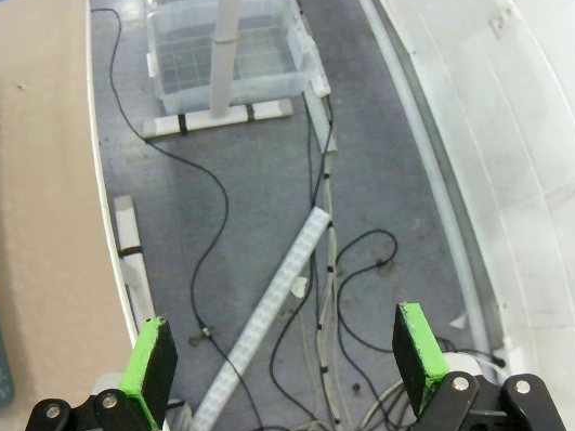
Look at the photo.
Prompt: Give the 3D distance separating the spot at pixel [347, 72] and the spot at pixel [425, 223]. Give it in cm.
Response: Roughly 63.6 centimeters.

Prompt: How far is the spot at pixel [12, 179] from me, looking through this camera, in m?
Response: Roughly 0.285 meters.

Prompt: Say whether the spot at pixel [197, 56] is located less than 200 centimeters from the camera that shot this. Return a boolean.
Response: True

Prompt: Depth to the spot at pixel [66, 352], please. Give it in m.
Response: Roughly 0.263 meters.

